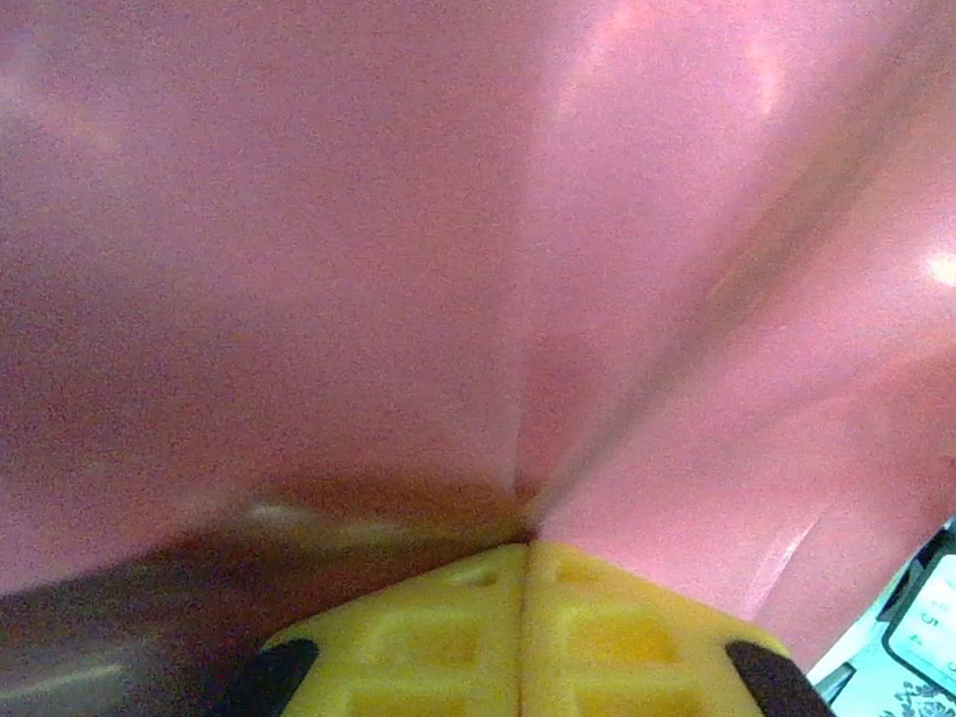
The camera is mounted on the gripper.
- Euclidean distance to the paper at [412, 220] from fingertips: 0.058 metres
